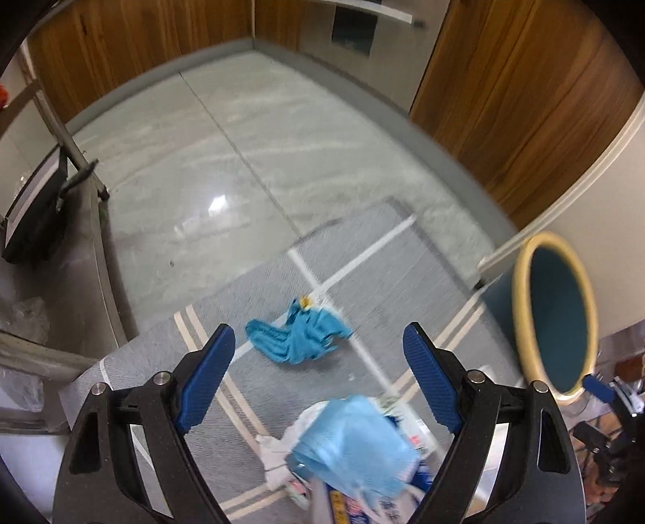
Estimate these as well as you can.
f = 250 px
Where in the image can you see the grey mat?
<362, 282>

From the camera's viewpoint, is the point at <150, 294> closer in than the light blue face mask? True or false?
False.

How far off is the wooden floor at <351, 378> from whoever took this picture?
No wooden floor in view.

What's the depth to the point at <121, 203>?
Approximately 510 millimeters.

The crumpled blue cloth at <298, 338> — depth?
Approximately 177 millimeters.

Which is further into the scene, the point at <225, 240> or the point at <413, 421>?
The point at <225, 240>.

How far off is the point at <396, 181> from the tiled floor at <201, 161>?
Approximately 532 millimeters.

